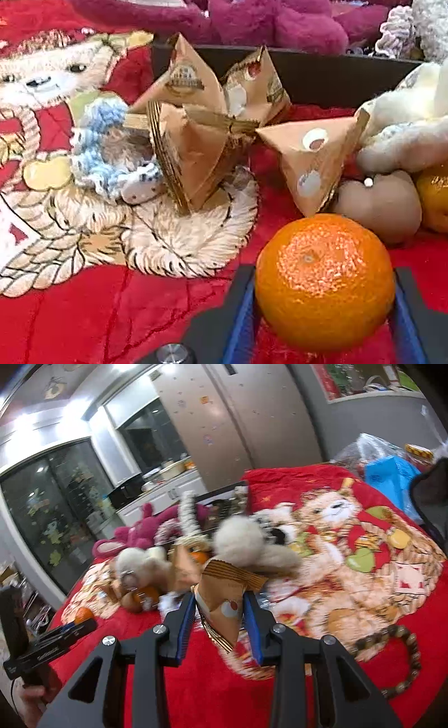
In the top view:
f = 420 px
When the spot at pixel <362, 167> and the dark tray at <331, 71> are compared by distance to the camera, the closer is the spot at pixel <362, 167>.
Along the camera's viewing axis, the spot at pixel <285, 193> is 8 inches out.
The segment joining the magenta plush rabbit at <242, 3> and the dark tray at <331, 71> has a length of 3 inches.
Relative to the camera, the magenta plush rabbit at <242, 3> sits at a depth of 10 inches.
Seen from the camera, the spot at pixel <412, 156> lies at a depth of 7 inches.
